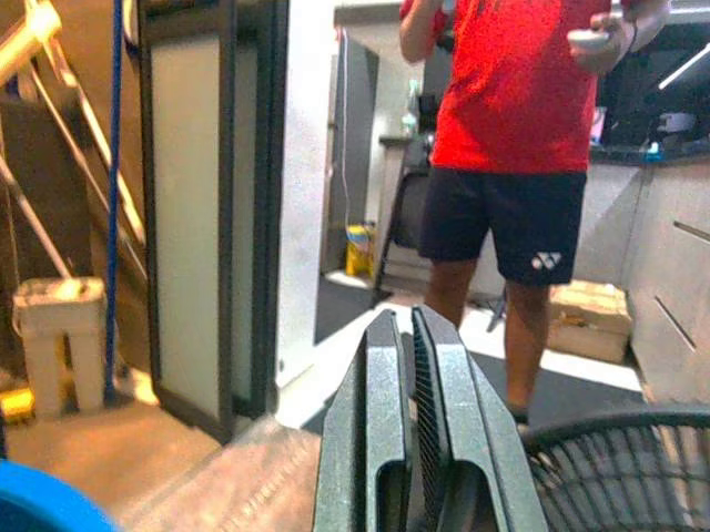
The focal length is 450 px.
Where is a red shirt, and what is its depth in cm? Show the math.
Position in the image: (516, 113)
Edges: (452, 73), (595, 93)
Span in pixels = √((595 - 452)² + (93 - 73)²) = 144 px
Actual span ≈ 29.3 cm
Distance from the camera = focal length × actual span / span in pixels = 450 × 29.3 / 144 = 91.6 cm
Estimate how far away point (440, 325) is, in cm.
9.6
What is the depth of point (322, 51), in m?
1.119
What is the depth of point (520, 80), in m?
0.909
